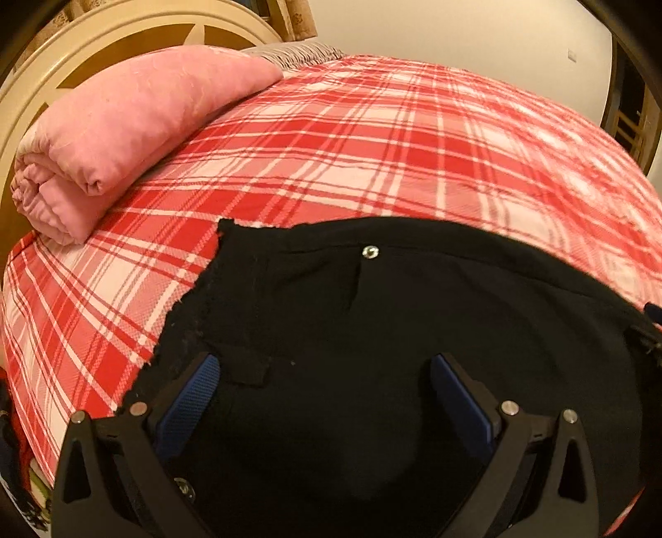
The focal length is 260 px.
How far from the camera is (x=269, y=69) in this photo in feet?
1.353

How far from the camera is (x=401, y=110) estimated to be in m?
0.291

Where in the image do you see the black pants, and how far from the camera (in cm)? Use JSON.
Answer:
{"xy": [372, 331], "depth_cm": 11.3}

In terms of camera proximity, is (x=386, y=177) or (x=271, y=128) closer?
(x=386, y=177)

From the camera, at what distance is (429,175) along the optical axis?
0.642 ft

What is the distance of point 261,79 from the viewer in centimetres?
39.8

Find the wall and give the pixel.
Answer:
[455, 32]

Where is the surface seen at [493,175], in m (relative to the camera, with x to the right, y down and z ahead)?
(0.168, -0.105, 0.193)

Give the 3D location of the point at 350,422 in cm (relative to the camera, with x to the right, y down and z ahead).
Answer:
(1.1, 5.7, 9.2)

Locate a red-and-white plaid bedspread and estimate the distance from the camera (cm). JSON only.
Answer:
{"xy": [372, 145], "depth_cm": 23.3}

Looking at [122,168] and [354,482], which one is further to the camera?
[122,168]

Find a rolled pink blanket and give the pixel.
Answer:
(123, 123)

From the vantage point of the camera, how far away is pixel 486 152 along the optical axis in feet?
0.711

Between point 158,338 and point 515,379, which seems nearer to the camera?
point 515,379

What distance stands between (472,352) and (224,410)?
11.8cm

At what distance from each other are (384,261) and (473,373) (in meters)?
0.075

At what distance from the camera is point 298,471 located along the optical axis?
8.2 centimetres

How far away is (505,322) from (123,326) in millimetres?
245

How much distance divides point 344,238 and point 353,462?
4.51 inches

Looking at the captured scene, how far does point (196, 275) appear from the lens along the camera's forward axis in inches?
6.18

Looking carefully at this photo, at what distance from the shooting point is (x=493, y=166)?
202mm
